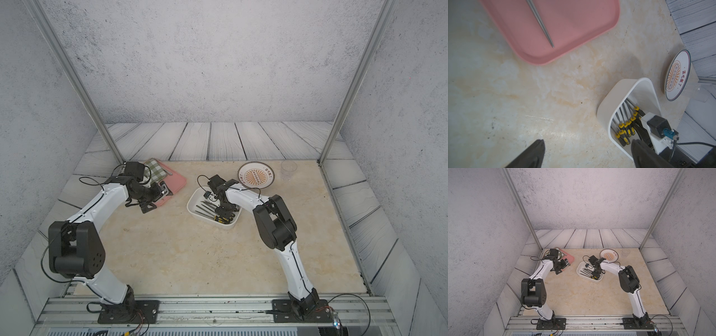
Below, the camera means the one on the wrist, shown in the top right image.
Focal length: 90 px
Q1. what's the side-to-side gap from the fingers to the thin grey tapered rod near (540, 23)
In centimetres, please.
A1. 6.8 centimetres to the left

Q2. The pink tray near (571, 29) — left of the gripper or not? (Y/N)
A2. Y

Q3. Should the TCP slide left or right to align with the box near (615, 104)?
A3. right

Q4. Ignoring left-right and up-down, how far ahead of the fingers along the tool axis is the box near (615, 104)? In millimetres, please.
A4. 93 millimetres

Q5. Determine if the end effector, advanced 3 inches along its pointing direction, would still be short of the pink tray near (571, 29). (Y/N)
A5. Y

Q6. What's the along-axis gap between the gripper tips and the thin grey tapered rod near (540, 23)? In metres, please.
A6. 0.112 metres

